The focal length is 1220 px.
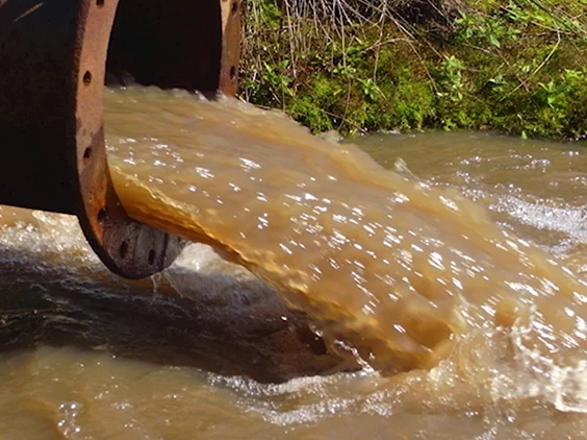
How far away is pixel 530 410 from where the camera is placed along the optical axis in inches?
146

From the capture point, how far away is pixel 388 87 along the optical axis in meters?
6.70

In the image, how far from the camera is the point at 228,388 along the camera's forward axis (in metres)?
3.89

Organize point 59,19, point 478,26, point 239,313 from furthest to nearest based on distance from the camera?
1. point 478,26
2. point 239,313
3. point 59,19

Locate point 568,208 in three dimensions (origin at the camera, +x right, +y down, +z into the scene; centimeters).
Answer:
(124, -5, 554)

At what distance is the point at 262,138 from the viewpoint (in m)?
4.59

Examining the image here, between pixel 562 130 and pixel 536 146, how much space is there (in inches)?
9.1

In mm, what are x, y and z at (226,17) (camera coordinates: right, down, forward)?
(-258, -778, 4727)

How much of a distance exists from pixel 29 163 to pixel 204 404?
0.92m

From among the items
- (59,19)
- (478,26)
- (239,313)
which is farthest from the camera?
(478,26)

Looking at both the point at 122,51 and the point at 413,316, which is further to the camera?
the point at 122,51

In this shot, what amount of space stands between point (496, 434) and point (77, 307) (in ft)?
5.50

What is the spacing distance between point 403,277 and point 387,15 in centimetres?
328

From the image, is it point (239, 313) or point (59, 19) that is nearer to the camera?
point (59, 19)

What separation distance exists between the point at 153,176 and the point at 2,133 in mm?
544

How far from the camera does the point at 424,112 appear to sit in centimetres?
661

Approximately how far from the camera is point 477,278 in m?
4.15

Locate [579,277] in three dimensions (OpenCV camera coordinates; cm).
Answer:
(102, 21, 439)

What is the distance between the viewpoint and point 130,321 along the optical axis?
438 centimetres

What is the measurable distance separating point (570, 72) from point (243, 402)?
3.57 metres

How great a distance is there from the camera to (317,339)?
14.2 feet

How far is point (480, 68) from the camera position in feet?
22.5

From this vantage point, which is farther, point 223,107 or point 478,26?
point 478,26
